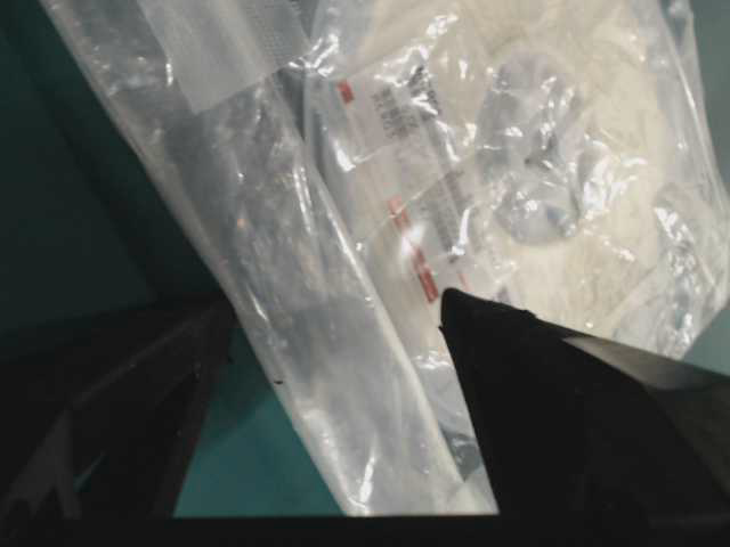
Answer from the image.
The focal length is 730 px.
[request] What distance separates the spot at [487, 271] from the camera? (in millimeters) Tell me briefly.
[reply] Depth: 216 mm.
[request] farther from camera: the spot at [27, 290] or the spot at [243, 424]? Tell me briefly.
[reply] Probably the spot at [243, 424].
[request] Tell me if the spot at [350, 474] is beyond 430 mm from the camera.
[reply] No.
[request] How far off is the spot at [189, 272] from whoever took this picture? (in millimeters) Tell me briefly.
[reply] It's about 155 mm away.
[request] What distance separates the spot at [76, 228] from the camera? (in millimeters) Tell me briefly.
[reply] Somewhere near 139 mm.
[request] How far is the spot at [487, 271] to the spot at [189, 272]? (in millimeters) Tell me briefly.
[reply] Around 97 mm.
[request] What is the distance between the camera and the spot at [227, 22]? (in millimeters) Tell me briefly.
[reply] I'd estimate 156 mm.
